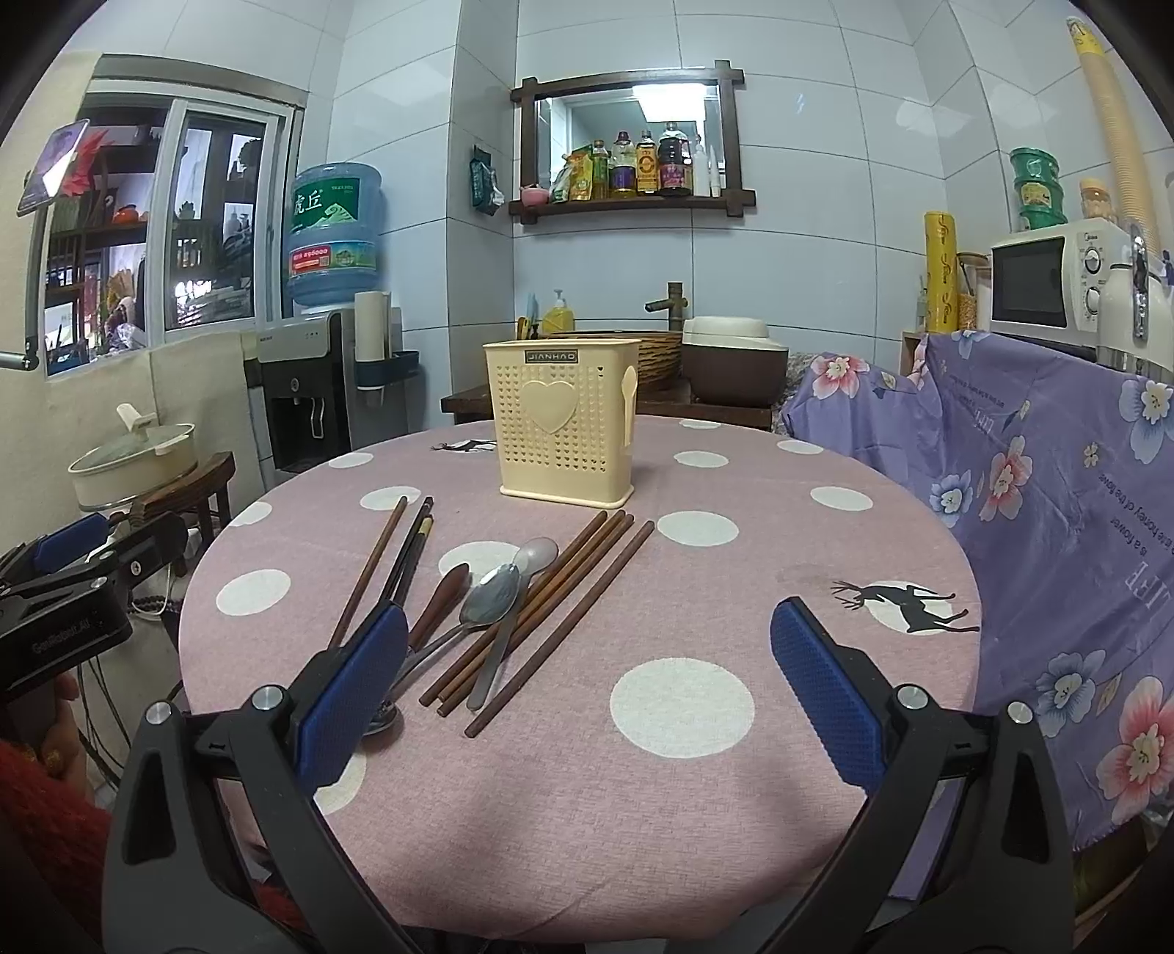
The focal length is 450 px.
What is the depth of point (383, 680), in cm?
8.8
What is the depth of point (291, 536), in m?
0.37
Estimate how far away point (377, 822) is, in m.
0.13
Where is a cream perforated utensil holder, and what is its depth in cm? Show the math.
Position in the image: (564, 398)
Edges: (561, 338), (561, 501)
Span in pixels = 501 − 338 = 163 px
True span ≈ 15.8 cm
Distance from the camera = focal length × true span ÷ span in pixels = 450 × 15.8 ÷ 163 = 43.6 cm
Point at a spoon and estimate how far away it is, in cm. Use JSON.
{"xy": [536, 555], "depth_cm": 31.8}
